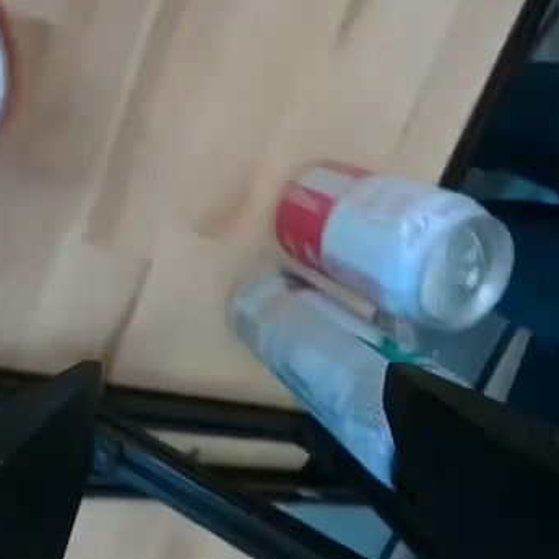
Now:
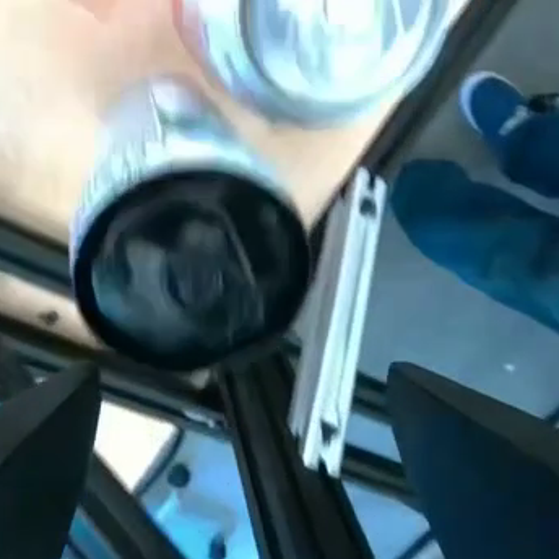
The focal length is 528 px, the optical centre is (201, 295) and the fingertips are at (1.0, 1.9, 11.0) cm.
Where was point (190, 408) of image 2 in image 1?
[301, 488]
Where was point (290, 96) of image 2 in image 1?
[439, 320]
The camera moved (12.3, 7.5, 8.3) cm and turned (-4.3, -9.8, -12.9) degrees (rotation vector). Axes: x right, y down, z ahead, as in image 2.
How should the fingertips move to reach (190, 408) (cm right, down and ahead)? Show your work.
Same point in image 1: (301, 488)
Lens distortion: small
Corrected for the turn = (301, 488) rotated by (4.3, 9.8, 12.9) degrees = (351, 479)
Disparity in x = 351 - 190 = 161 px
Pixels from centre = 351 - 201 = 150 px
Depth = (focal length × move right - pixels from centre × move ahead) / disparity = (528 × 12.3 - 150 × 8.3) / 161 = (6494.4 - 1245) / 161 = 5249.4 / 161 = 32.6 cm
Right of the camera = (x - centre x) × depth / focal length = (190 - 201) × 32.6 / 528 = -0.7 cm
Down from the camera = (y - centre y) × depth / focal length = (408 - 295) × 32.6 / 528 = 7.0 cm
Offset = (right, down, depth) - fingertips = (-0.7, 7.0, 32.6) - (1.0, 1.9, 11.0) = (-1.7, 5.1, 21.6) cm
Between the fingers? no
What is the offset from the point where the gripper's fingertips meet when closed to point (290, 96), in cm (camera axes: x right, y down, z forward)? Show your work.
Same point in image 1: (439, 320)
Lens distortion: small
Corrected for the turn = (439, 320) rotated by (4.3, 9.8, 12.9) degrees = (547, 349)
Disparity in x = 547 - 290 = 257 px
Pixels from centre = 547 - 201 = 346 px
Depth = (focal length × move right - pixels from centre × move ahead) / disparity = (528 × 12.3 - 346 × 8.3) / 257 = (6494.4 - 2871.8) / 257 = 3622.6 / 257 = 14.1 cm
Right of the camera = (x - centre x) × depth / focal length = (290 - 201) × 14.1 / 528 = 2.4 cm
Down from the camera = (y - centre y) × depth / focal length = (96 - 295) × 14.1 / 528 = -5.3 cm
Offset = (right, down, depth) - fingertips = (2.4, -5.3, 14.1) - (1.0, 1.9, 11.0) = (1.4, -7.2, 3.1) cm
Between the fingers? no
